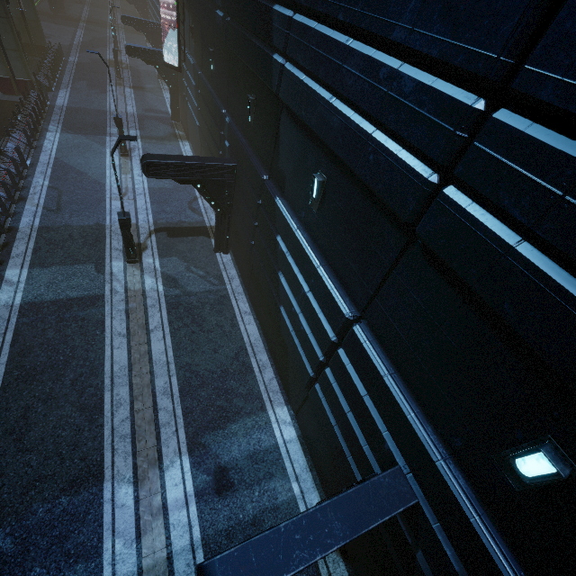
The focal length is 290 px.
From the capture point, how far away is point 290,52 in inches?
276

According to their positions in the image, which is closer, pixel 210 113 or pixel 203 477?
pixel 203 477

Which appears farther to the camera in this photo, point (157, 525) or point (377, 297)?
point (157, 525)

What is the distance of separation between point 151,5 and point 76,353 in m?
46.7

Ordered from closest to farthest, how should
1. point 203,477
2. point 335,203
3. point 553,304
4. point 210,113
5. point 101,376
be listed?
point 553,304 → point 335,203 → point 203,477 → point 101,376 → point 210,113

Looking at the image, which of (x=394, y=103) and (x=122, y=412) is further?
(x=122, y=412)

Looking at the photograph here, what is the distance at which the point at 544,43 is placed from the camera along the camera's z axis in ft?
8.98

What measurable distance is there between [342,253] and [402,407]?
3300mm

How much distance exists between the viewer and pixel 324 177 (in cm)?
672

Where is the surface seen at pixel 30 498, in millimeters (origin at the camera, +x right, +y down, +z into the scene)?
(-6697, 5458, 7480)

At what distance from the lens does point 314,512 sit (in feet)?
14.8

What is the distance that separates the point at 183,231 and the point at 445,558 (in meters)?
15.9

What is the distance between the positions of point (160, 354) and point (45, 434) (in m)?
3.80

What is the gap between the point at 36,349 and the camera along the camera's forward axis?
32.8ft

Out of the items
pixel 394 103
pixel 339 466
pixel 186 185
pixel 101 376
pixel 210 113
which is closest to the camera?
pixel 394 103

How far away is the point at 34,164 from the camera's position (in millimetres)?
17062

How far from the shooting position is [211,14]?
41.4 feet

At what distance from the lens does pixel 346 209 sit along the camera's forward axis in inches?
242

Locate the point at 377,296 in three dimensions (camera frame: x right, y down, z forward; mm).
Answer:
(1744, 167, 5609)

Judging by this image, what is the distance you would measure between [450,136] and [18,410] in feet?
41.7

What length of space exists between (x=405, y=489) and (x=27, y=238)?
17.2 m

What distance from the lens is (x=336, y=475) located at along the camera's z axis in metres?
8.09

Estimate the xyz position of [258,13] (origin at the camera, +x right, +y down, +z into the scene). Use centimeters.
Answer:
(-85, -792, 833)
